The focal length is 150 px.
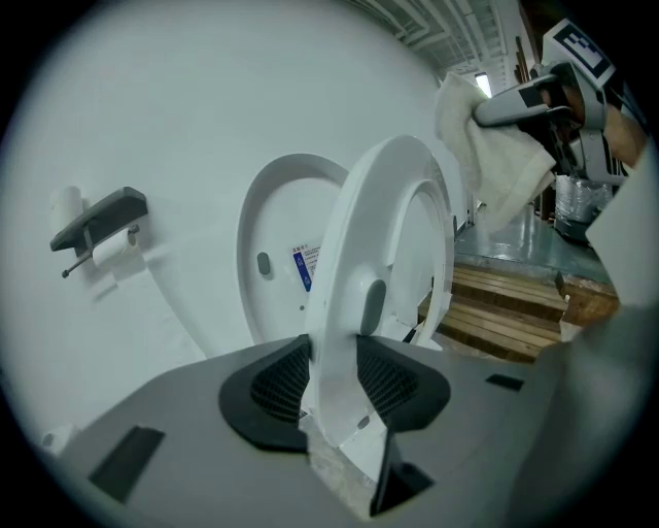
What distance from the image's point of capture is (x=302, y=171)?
0.305m

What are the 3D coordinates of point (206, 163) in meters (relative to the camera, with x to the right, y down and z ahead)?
(-0.311, -0.251, 0.289)

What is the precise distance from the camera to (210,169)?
299 mm

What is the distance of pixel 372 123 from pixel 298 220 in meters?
0.660

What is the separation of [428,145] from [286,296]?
137.4 cm

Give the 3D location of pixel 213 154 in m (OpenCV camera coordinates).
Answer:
(-0.297, -0.279, 0.293)

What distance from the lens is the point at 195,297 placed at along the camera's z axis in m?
0.328

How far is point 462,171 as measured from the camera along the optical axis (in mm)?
1471

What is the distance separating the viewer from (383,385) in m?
0.068

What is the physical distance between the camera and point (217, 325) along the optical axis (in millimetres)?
368

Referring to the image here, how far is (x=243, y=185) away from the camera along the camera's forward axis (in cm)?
35.3

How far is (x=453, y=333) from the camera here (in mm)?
780

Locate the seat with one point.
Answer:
(383, 248)

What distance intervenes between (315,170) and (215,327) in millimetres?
490

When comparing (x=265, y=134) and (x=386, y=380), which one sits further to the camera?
(x=265, y=134)

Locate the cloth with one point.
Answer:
(484, 155)

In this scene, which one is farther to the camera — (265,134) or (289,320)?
(265,134)

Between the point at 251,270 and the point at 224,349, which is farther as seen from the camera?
the point at 224,349

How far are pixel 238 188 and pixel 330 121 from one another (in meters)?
0.411
